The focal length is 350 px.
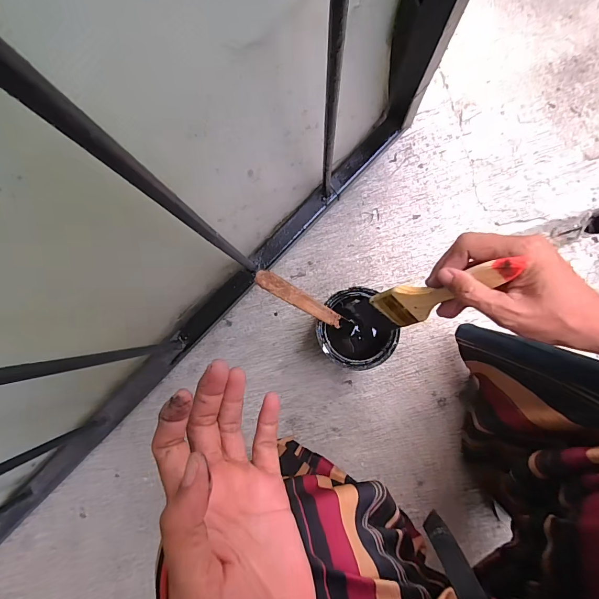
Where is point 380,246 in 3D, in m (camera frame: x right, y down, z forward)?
(0.134, -0.088, 0.576)

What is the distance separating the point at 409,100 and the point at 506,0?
1.254 ft

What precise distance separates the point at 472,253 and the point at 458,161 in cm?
39.5

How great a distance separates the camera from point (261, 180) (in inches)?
15.97

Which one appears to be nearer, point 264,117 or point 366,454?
point 264,117

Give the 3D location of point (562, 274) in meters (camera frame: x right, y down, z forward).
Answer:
(0.184, -0.017, 0.245)

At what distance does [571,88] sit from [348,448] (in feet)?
2.293

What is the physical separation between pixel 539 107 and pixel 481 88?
99 mm

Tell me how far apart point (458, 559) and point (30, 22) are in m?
0.480

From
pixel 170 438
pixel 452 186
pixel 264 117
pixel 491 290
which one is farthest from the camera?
pixel 452 186

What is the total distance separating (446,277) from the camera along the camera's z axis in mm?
274

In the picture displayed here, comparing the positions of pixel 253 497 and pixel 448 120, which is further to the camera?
pixel 448 120

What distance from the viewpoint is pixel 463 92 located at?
1.934ft

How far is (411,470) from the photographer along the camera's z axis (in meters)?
0.555

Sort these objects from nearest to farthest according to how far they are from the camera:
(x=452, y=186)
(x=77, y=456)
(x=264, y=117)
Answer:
(x=264, y=117) < (x=77, y=456) < (x=452, y=186)

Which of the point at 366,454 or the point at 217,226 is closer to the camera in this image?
the point at 217,226

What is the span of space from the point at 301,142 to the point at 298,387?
364mm

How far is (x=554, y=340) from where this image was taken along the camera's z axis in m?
0.246

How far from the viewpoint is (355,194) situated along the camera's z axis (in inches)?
22.99

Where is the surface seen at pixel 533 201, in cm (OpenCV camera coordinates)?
(38.3, -16.1, 57.2)

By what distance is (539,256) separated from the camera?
0.242m

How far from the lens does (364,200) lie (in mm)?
583

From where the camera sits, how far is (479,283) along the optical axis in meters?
0.261
